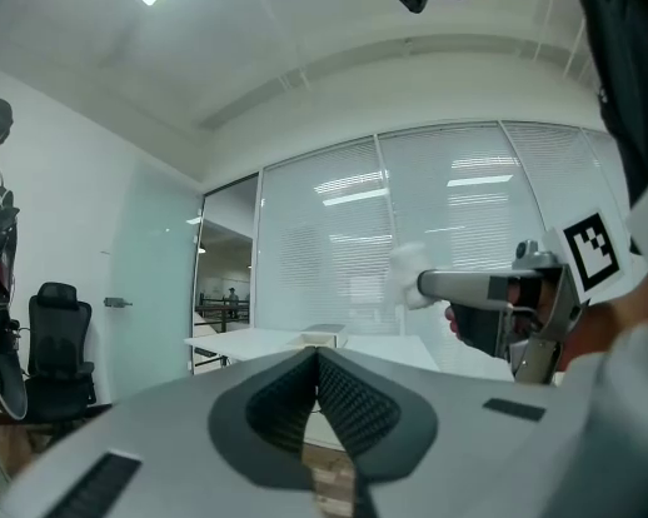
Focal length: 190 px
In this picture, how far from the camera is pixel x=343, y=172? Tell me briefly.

Pixel x=343, y=172 appears at a camera distance of 1356 millimetres.

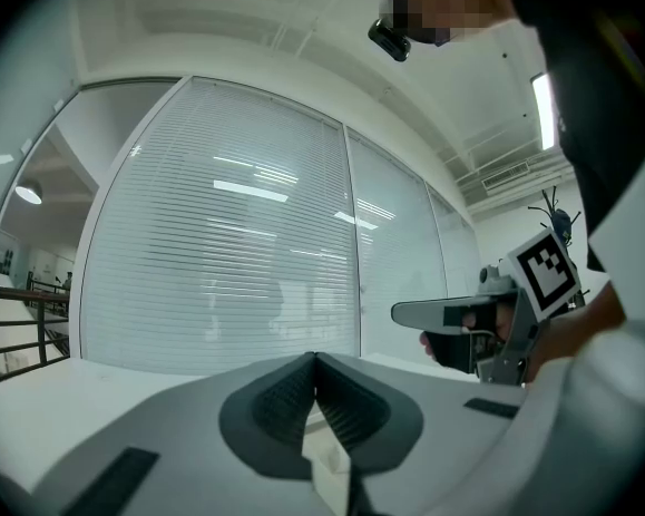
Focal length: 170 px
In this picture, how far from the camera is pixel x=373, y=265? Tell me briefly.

Pixel x=373, y=265 appears at a camera distance of 865 millimetres.

